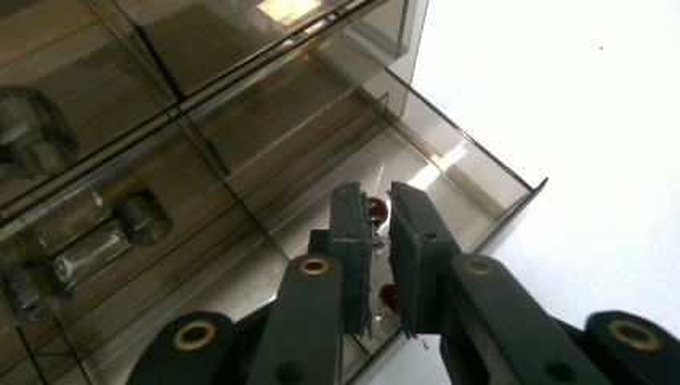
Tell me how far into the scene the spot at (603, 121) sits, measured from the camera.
0.161 m

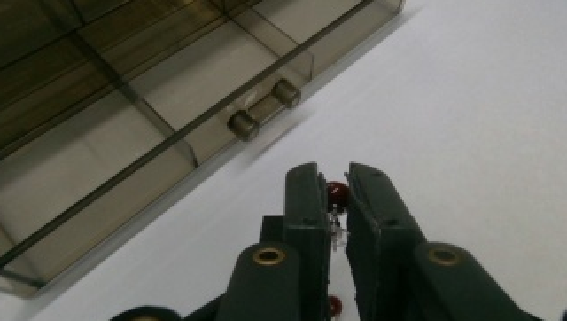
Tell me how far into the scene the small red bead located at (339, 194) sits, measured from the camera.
0.094 m

